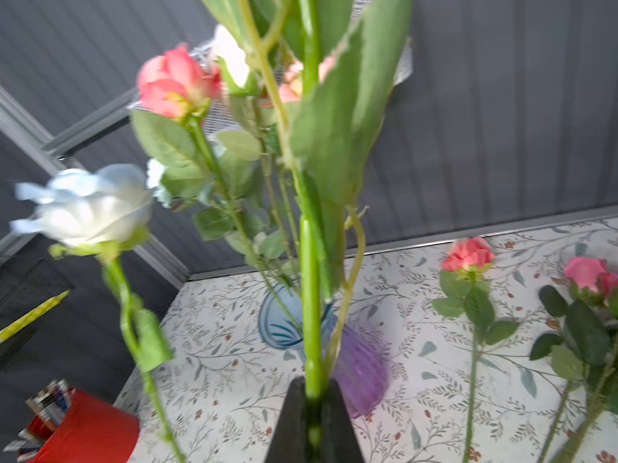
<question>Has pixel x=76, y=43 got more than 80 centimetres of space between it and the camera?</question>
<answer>nope</answer>
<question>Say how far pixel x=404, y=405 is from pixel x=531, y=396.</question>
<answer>15.9 centimetres</answer>
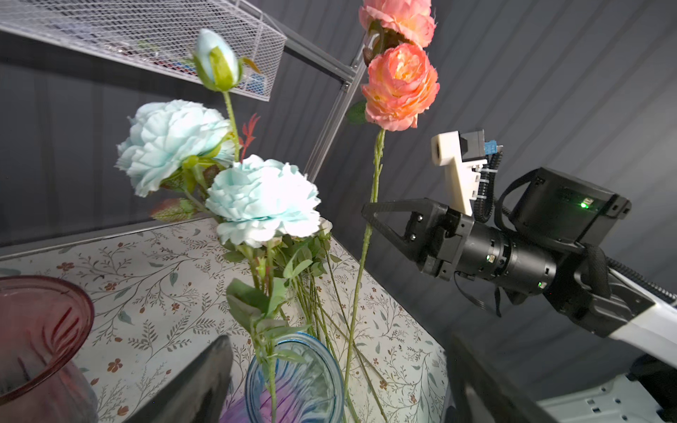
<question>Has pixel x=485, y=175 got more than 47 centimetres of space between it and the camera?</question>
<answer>nope</answer>
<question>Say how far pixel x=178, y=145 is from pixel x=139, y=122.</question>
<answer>2.2 centimetres</answer>
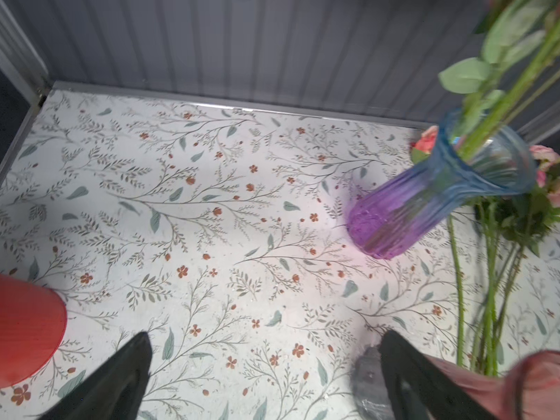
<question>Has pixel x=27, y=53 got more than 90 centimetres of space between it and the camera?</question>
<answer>nope</answer>
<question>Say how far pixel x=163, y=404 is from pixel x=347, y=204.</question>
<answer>39.7 centimetres</answer>
